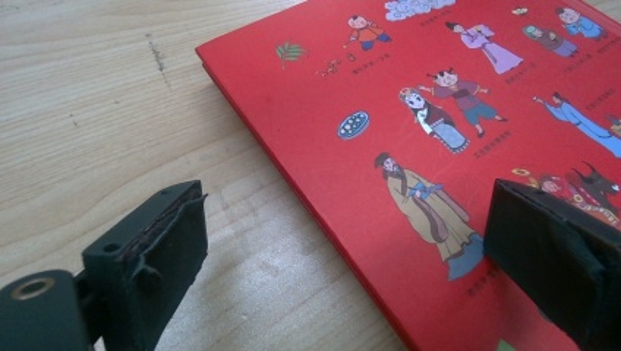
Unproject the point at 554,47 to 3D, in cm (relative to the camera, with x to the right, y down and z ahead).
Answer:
(10.9, -5.8, 14.1)

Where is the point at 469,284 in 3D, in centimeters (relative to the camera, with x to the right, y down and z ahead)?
(4.3, 2.9, 8.5)

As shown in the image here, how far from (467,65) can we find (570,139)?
4.8 cm

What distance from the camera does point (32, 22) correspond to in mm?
167

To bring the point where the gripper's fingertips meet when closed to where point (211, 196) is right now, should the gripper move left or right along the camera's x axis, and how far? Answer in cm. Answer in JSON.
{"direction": "left", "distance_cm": 4.9}

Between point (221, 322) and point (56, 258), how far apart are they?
0.064 meters

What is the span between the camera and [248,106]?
122 millimetres

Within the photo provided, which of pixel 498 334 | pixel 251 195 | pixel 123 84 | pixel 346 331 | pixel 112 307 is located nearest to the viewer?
pixel 112 307

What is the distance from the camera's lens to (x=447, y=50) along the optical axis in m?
0.138

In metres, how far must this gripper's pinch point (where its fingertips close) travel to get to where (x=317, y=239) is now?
0.019

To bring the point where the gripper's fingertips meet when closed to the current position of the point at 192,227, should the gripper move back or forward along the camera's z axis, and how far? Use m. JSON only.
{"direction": "back", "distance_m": 0.031}

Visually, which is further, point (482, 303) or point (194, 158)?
point (194, 158)

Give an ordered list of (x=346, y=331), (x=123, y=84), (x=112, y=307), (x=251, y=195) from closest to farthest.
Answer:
1. (x=112, y=307)
2. (x=346, y=331)
3. (x=251, y=195)
4. (x=123, y=84)

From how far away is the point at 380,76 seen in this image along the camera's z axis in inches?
5.13

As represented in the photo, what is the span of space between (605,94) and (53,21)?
0.869ft

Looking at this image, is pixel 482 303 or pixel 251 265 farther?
pixel 251 265

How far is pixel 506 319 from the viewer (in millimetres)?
82

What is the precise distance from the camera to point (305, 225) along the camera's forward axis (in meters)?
0.122

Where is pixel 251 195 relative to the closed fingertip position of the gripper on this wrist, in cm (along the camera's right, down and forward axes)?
(-3.3, 0.0, 1.3)

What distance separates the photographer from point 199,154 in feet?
0.440

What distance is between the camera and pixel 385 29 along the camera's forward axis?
14.3 cm

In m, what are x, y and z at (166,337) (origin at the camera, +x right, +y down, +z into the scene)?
(-0.047, 0.052, 0.102)

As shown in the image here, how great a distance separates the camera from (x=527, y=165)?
10.9 centimetres

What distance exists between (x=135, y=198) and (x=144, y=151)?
0.071 feet

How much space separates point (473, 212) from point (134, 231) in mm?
91

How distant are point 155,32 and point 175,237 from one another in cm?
14.1

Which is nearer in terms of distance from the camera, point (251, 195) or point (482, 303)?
point (482, 303)
